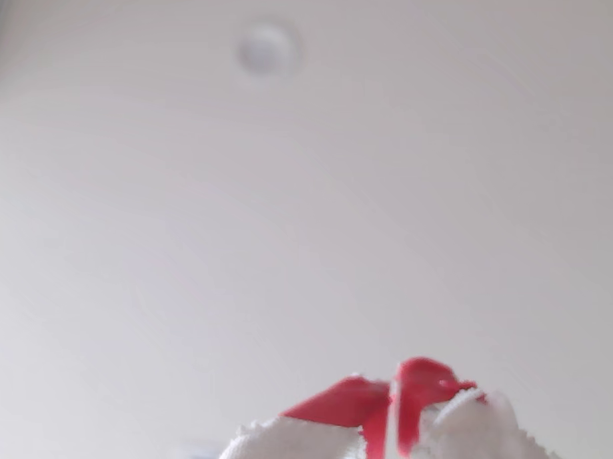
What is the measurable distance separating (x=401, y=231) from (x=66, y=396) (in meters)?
0.349

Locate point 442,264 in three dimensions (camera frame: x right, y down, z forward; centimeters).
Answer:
(12.3, 3.2, 74.3)

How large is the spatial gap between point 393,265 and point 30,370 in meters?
0.357

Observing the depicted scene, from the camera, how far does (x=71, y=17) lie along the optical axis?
77.5cm

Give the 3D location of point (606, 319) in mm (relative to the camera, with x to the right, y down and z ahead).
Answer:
(283, 86, 732)

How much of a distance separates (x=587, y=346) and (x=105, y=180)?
0.478 m

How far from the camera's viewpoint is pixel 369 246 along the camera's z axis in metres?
0.747

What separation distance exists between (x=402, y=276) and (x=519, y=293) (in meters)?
0.110

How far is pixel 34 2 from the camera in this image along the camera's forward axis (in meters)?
0.777

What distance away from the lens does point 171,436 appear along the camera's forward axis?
0.728 m

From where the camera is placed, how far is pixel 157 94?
0.766 meters

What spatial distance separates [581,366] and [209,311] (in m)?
0.348

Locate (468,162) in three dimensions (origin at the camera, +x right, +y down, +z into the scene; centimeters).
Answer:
(15.0, -6.2, 75.5)

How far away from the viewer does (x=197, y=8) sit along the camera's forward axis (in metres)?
0.777

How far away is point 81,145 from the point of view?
76.1cm

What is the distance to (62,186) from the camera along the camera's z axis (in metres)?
0.756

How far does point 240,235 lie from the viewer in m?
0.749

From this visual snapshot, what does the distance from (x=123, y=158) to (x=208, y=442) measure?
276 mm
